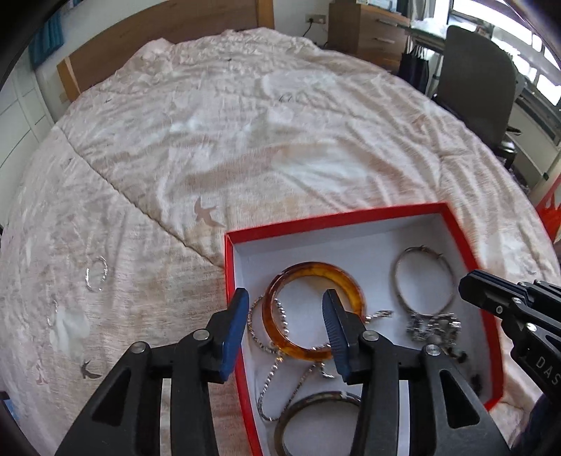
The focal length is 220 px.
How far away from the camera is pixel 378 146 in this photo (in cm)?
24.6

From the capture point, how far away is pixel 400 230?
18.7cm

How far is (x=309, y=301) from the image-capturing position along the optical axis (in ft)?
0.53

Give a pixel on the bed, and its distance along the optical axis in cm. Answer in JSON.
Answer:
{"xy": [245, 123], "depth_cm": 29.4}

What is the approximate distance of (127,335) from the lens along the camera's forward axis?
0.14 meters

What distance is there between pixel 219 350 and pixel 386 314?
5.27 inches

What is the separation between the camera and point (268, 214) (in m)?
0.20

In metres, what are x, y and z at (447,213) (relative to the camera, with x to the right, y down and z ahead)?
(0.156, -0.025, 0.165)

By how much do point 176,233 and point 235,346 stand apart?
0.476ft

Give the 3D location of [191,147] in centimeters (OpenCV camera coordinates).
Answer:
(-12.7, -12.4, 25.5)

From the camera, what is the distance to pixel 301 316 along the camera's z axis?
154 millimetres

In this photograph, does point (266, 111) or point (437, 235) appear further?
point (266, 111)

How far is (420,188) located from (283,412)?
0.26 m

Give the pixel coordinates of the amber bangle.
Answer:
(311, 277)

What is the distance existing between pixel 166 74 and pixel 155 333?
0.85 metres

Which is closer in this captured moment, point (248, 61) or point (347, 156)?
point (347, 156)

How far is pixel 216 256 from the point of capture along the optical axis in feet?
0.58

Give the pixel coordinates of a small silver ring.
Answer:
[96,274]

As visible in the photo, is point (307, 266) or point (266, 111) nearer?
point (307, 266)

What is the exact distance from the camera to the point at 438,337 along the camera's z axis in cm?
13.5
